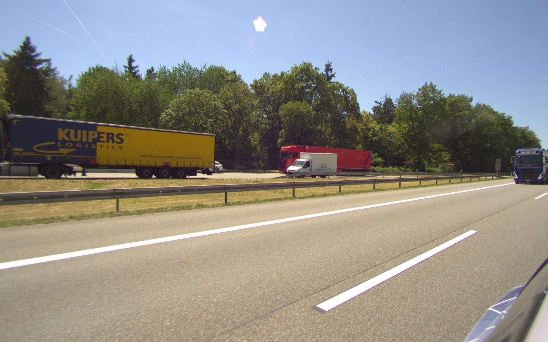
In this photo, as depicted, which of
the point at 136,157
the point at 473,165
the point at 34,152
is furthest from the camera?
the point at 473,165

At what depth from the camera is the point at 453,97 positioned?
79874mm

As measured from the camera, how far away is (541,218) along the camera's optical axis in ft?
27.7

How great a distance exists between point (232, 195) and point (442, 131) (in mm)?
66541

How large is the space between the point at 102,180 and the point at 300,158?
2005 cm

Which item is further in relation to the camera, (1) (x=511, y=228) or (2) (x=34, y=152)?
(2) (x=34, y=152)

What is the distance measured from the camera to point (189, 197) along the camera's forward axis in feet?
51.9

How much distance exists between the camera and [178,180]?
2033 cm

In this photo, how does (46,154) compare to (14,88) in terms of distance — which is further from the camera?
(14,88)

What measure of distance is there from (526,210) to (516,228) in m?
4.11

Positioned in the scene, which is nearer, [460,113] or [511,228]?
[511,228]

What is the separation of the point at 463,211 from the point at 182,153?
64.9ft

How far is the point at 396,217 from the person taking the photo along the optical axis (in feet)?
27.6

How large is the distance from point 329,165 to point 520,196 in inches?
786

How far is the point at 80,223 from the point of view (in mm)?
7199

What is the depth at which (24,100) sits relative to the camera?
5493 cm

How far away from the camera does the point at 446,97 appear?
225 ft

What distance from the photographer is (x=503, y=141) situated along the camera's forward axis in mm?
76603

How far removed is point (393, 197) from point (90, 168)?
21758 millimetres

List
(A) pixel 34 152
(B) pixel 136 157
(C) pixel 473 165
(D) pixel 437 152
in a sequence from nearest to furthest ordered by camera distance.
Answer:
(A) pixel 34 152, (B) pixel 136 157, (D) pixel 437 152, (C) pixel 473 165

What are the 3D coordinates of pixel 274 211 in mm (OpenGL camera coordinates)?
(138, -1378, -9194)

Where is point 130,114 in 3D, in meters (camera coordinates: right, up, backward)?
(-19.52, 7.13, -39.66)

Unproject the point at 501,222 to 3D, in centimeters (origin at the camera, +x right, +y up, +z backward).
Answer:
(631, -144, -773)
